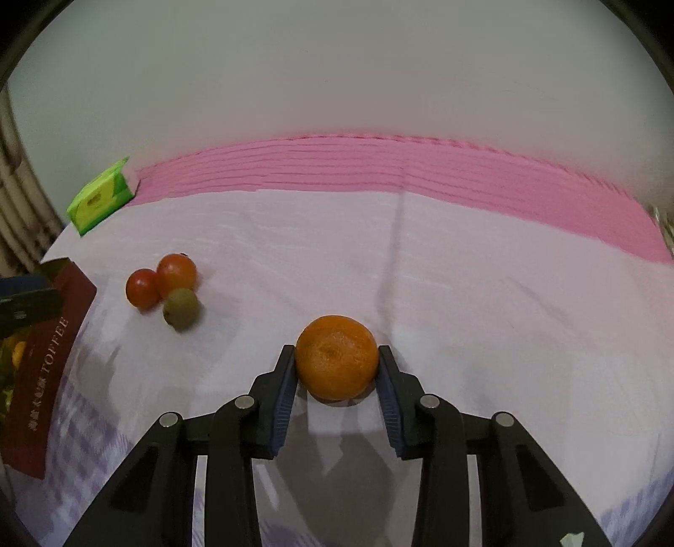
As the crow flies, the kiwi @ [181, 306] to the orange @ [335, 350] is 10.4 centimetres.
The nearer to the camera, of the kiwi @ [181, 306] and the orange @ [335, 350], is the orange.
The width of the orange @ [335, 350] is 3.6 centimetres.
